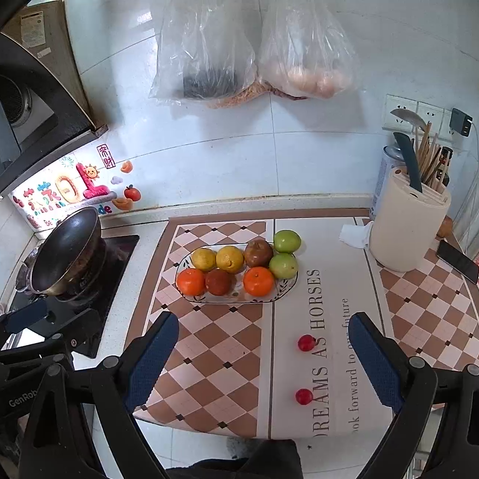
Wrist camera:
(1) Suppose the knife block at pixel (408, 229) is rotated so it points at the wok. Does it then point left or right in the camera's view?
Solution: Left
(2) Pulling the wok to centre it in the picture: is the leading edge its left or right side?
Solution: Right
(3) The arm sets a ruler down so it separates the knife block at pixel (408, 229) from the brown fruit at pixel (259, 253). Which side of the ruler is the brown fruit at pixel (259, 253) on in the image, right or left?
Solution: Left
